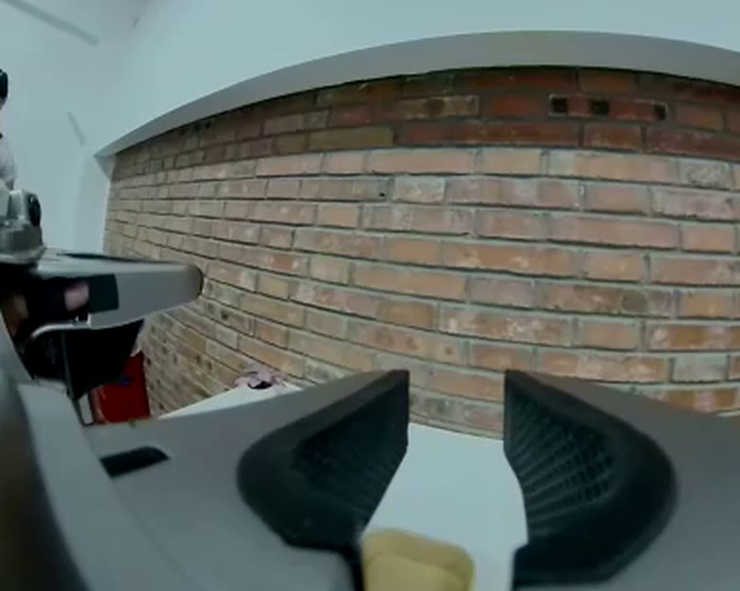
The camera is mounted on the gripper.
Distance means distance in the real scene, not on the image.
The direct distance between the spot at (x=275, y=27) and the spot at (x=206, y=401) works out to 78.9 centimetres.
In camera coordinates, the spot at (x=275, y=27) has a depth of 48.9 centimetres.
The depth at the spot at (x=414, y=325) is 53.1 centimetres.
In this image, the depth of the spot at (x=546, y=353) is roughly 41.9 centimetres.
